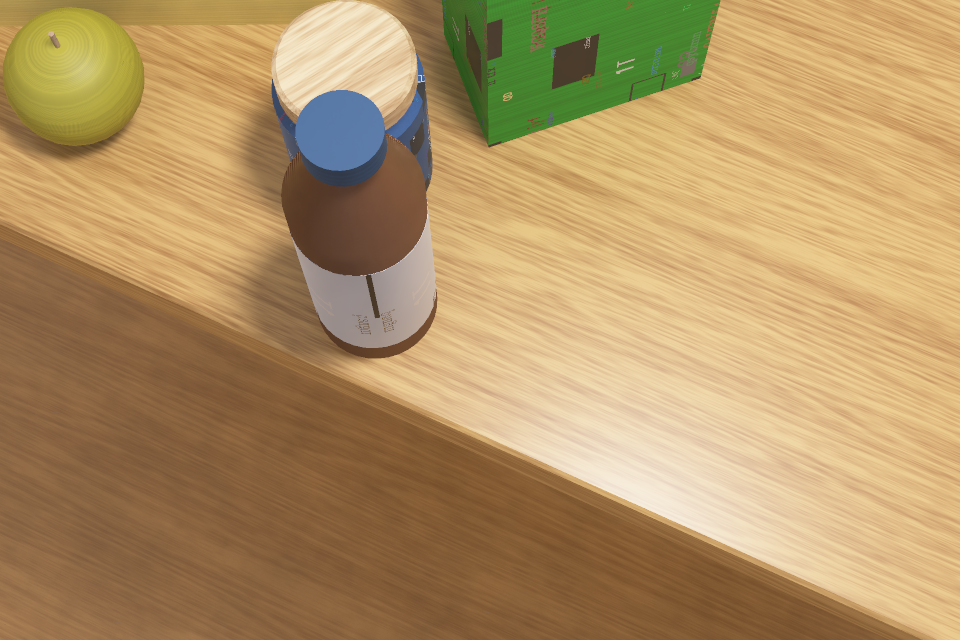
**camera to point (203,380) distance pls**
I'd say 153.3 cm.

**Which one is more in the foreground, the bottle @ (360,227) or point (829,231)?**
The bottle @ (360,227).

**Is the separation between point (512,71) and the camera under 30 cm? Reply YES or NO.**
NO

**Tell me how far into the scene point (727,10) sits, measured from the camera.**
About 73.0 cm.

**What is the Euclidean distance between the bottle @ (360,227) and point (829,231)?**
24.2 cm or so.

